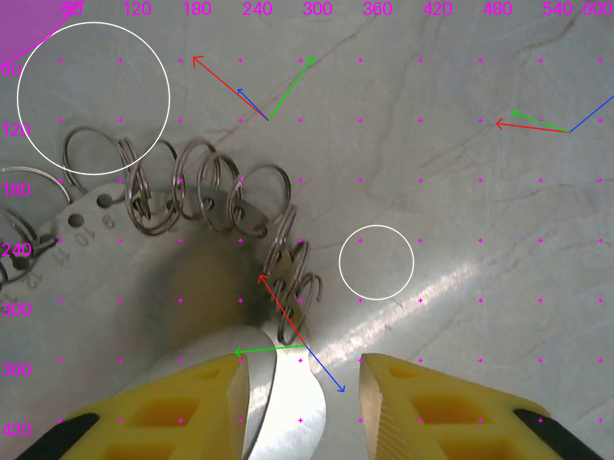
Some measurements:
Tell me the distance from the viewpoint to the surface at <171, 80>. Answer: 0.111 metres
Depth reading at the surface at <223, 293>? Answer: 0.120 metres
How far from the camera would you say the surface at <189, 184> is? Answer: 0.115 metres
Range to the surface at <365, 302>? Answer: 0.129 metres
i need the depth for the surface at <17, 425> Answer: 0.113 metres
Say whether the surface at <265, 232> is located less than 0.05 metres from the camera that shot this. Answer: no
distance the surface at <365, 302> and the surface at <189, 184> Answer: 0.069 metres
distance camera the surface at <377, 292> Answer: 0.130 metres
